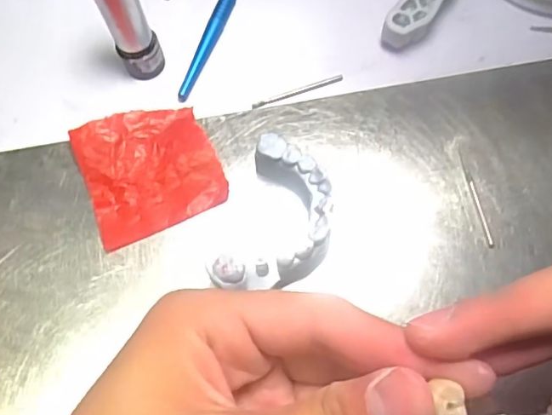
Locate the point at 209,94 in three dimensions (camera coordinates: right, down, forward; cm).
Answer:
(-3.1, -5.3, 24.5)

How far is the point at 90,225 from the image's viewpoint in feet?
0.732

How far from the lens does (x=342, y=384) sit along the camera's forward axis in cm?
15.0

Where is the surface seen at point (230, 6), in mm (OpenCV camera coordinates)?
(-22, -98, 253)

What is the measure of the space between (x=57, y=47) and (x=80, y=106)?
3.4cm

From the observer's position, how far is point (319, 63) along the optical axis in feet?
0.818

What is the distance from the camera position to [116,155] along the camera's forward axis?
9.01 inches

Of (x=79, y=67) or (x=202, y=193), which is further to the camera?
(x=79, y=67)

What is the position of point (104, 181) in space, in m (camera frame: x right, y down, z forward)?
(-0.074, -0.011, 0.227)

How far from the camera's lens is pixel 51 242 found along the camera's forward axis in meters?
0.221

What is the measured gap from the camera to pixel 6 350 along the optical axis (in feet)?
0.684

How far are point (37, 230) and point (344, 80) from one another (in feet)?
0.495

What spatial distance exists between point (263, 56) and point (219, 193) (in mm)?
75

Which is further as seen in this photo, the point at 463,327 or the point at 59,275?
the point at 59,275

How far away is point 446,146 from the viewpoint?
231mm

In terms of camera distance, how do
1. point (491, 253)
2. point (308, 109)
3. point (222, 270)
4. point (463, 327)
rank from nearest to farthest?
1. point (463, 327)
2. point (222, 270)
3. point (491, 253)
4. point (308, 109)

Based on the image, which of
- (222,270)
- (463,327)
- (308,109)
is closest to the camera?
(463,327)

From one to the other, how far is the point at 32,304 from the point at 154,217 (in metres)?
0.059

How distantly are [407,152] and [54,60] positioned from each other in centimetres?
17.3

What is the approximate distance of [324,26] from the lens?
256mm

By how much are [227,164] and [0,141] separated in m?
0.105

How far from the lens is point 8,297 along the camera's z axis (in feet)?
0.703

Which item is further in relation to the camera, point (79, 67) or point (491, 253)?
point (79, 67)
